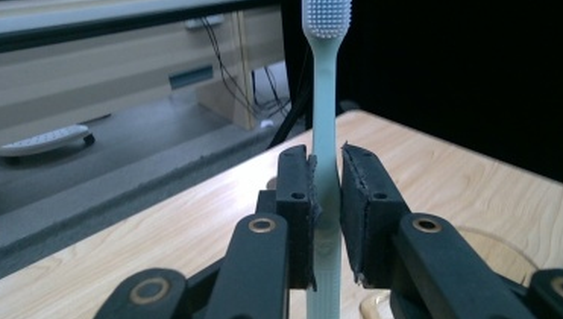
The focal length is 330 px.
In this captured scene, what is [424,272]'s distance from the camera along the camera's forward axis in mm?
60

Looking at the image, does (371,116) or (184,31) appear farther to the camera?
(184,31)

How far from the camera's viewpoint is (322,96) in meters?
0.104

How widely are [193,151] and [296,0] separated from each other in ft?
2.840

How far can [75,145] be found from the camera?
1.783m

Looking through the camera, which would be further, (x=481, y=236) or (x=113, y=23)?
(x=113, y=23)

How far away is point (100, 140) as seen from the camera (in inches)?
71.37

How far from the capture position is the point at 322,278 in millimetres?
110

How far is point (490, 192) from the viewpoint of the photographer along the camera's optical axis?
401 mm

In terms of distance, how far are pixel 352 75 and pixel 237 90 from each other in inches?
29.14

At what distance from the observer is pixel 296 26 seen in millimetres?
1335

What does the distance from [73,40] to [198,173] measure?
76.5 cm

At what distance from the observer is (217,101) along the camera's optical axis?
195.8 centimetres

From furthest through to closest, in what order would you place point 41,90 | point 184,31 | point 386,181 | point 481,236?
point 184,31, point 41,90, point 481,236, point 386,181

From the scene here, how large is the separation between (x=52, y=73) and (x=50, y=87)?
0.050 meters

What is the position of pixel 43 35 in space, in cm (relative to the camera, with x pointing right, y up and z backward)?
(-61.8, 32.1, -86.3)

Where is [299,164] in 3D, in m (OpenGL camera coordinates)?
(0.005, -0.001, -0.094)

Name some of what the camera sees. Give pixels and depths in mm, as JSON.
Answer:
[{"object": "toothbrush", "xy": [325, 93], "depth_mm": 104}]
